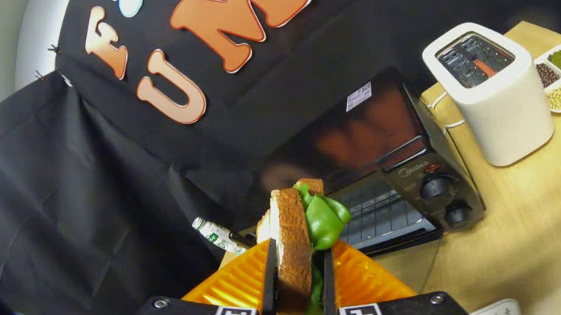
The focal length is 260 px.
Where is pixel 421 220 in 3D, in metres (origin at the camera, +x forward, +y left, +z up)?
(0.304, -0.187, -0.103)

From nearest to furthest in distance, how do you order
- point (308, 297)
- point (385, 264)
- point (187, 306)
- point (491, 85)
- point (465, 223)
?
point (187, 306)
point (308, 297)
point (491, 85)
point (465, 223)
point (385, 264)

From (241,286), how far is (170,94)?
843 millimetres

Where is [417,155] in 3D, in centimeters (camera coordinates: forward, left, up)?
(19.8, -11.6, 0.0)

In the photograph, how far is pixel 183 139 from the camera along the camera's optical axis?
935mm

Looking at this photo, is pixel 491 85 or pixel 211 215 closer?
pixel 491 85

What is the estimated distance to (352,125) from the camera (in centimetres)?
32.1

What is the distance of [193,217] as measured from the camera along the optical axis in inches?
41.54

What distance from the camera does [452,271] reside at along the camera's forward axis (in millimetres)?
251

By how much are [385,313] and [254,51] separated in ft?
2.218

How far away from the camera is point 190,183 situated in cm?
107.0

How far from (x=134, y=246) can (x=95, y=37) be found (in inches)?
37.21

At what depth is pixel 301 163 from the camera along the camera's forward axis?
0.358 meters

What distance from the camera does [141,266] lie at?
0.852m

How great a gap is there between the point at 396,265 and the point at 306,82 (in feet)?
1.753

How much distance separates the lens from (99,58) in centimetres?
75.6

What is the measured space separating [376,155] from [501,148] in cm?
19.2

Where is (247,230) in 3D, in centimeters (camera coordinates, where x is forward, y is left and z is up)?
(34.5, 4.6, -11.7)

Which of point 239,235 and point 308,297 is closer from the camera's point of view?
point 308,297

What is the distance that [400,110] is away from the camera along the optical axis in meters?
0.258

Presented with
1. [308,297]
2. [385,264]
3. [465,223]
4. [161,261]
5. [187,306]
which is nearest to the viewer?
[187,306]

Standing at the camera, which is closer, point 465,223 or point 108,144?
point 465,223

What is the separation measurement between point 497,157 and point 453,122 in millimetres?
160
